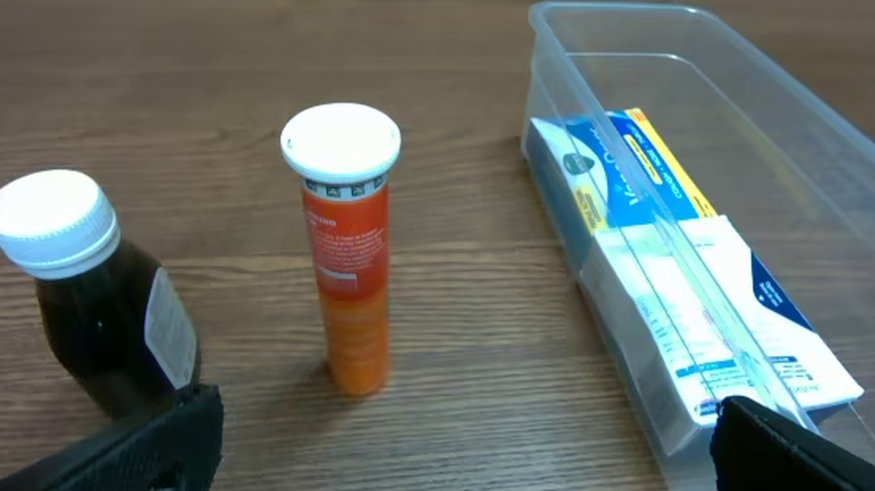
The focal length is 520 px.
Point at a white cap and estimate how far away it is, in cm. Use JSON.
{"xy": [49, 214], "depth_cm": 14.9}
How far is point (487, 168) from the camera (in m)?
0.36
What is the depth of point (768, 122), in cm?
30.5
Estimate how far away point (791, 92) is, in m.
0.29
